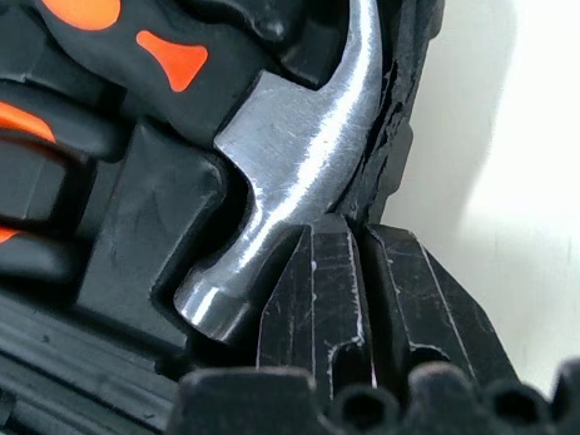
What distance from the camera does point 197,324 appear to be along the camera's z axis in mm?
115

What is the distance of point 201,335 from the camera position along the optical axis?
118 millimetres

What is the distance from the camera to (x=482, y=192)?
130 mm

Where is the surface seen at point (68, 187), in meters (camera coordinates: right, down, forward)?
(-0.059, -0.008, 0.137)

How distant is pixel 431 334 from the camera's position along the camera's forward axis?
2.58 inches

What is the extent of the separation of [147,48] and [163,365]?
7.6 centimetres

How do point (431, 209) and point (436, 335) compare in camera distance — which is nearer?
point (436, 335)

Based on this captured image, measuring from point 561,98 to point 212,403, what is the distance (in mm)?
125

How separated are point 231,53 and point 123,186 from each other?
1.67 inches

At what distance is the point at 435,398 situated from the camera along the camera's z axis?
58mm

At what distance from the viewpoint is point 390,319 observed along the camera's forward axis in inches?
2.75

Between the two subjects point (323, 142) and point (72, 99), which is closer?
point (323, 142)

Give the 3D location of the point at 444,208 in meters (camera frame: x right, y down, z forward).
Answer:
(0.041, -0.002, 0.130)

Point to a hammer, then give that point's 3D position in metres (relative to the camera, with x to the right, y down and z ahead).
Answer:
[291,163], at (0.001, -0.013, 0.116)

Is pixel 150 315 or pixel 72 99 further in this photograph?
pixel 72 99

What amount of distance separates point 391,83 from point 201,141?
49mm

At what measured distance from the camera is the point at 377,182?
0.394ft

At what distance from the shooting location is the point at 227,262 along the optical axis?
0.117 m
